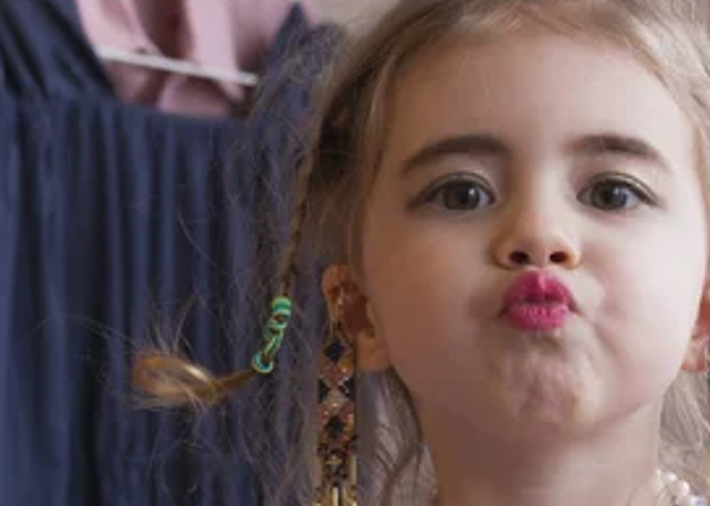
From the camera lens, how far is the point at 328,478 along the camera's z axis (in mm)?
734

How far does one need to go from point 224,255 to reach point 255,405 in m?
0.28

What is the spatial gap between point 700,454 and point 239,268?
17.2 inches

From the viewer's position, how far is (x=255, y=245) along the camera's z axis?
1107 millimetres

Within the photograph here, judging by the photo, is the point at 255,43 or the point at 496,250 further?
the point at 255,43

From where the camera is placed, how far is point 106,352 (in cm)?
124

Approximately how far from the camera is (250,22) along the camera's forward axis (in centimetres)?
144

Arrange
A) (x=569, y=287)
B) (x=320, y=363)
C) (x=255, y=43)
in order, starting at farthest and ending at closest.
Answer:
(x=255, y=43)
(x=320, y=363)
(x=569, y=287)

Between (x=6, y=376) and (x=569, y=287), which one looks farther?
(x=6, y=376)

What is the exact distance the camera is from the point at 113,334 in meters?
1.22

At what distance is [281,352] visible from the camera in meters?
0.91

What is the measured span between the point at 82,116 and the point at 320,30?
0.22m

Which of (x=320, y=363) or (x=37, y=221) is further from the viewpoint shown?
(x=37, y=221)

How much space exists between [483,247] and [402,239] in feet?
0.14

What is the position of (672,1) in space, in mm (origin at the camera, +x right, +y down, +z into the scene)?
(150, -119, 787)

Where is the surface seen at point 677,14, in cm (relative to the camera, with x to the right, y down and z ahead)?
(15, -11, 77)

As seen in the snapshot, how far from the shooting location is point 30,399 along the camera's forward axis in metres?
1.22

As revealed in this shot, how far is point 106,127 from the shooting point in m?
1.26

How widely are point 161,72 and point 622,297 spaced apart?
78cm

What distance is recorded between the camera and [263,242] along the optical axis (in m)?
1.00

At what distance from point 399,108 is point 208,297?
54cm

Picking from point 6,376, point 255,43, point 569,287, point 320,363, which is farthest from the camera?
point 255,43

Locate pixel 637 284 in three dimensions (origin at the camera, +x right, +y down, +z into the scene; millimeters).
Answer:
(112, 13, 652)
